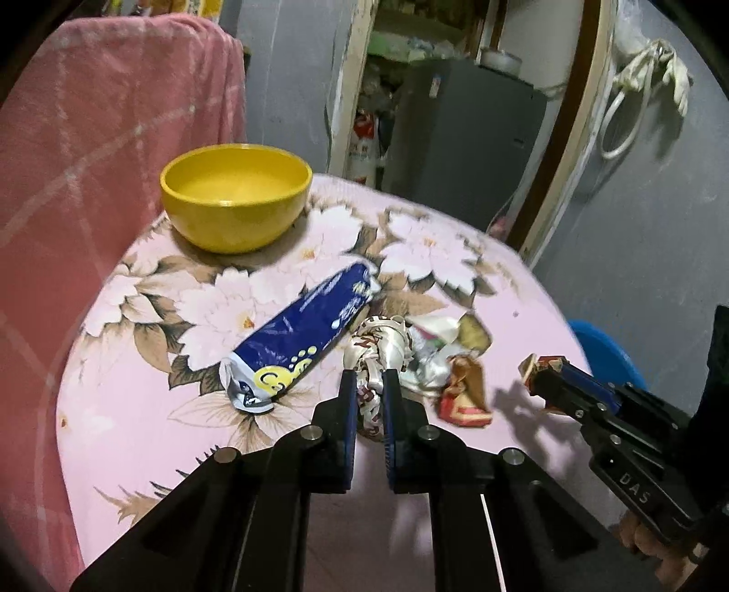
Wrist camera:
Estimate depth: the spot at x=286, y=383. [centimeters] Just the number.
14.4

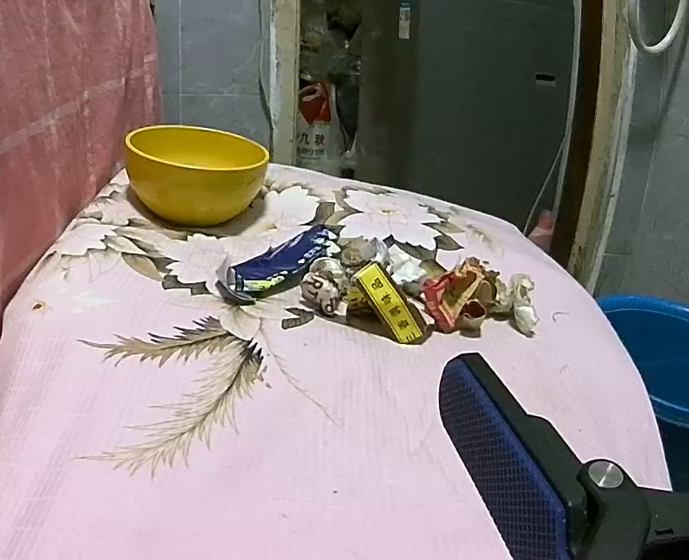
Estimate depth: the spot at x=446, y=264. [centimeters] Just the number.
47.6

